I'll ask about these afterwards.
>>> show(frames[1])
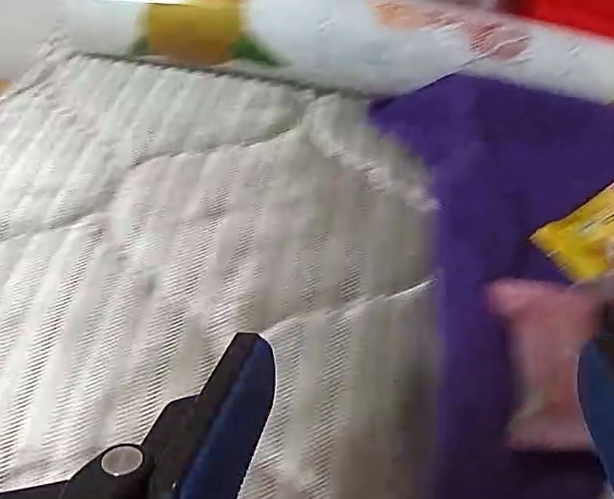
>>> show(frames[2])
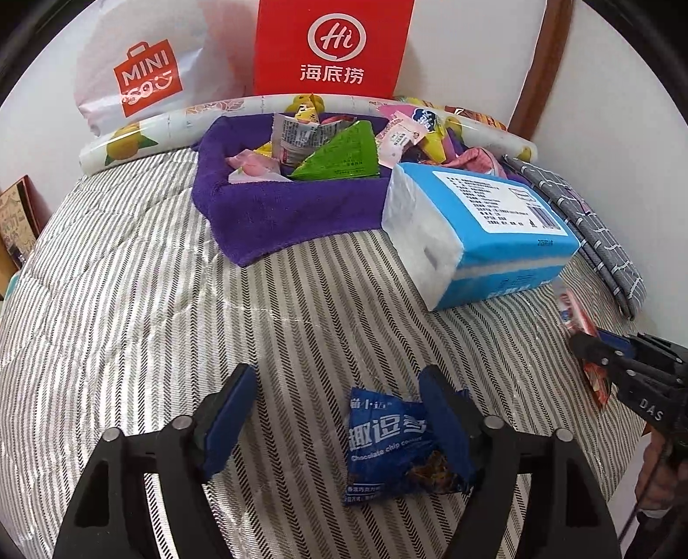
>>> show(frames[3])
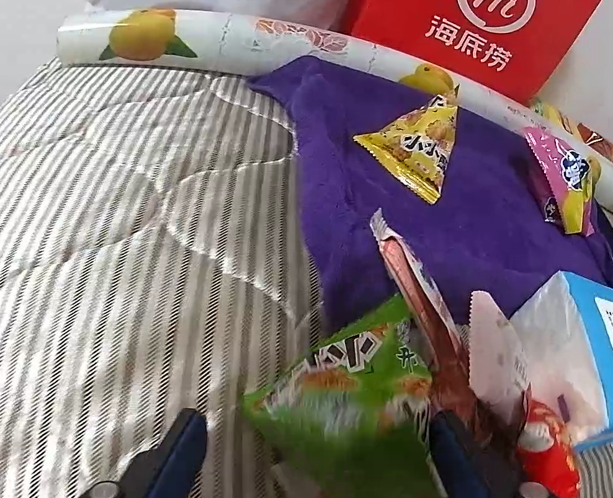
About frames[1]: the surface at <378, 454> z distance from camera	0.192 metres
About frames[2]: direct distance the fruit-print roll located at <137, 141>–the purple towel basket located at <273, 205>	0.267 metres
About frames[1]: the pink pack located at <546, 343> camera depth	0.182 metres
